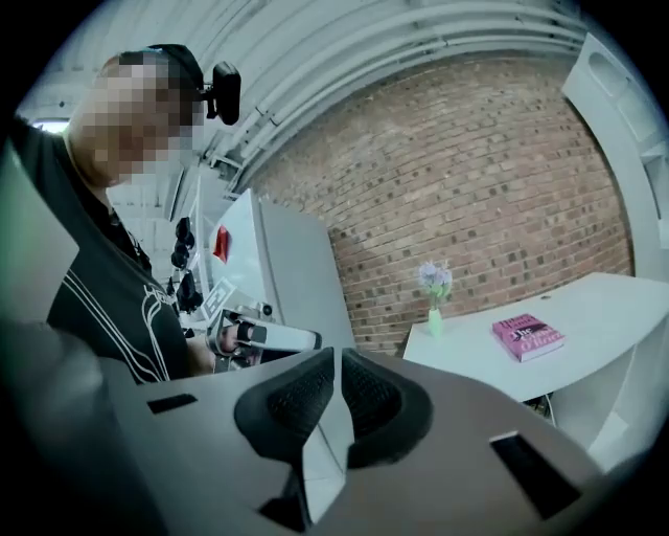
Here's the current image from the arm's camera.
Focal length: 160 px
quick q: point (402,242) under 20 inches from the cam? Answer yes or no.
Answer:
No
Give the range difference of point (276,132) relative to point (220,237). No need to be exact.
Answer:
19 inches
Tell me the distance from the viewpoint to point (384,317). No need to be exact.
Answer:
38 inches
What's the range from the camera to point (352,294)? No need to be exact.
Answer:
42 inches
For this image, determine the depth of point (260,184). No need to be exact.
Answer:
61 inches
Give me the range from the camera to point (299,157). No need to be exact.
Answer:
49 inches
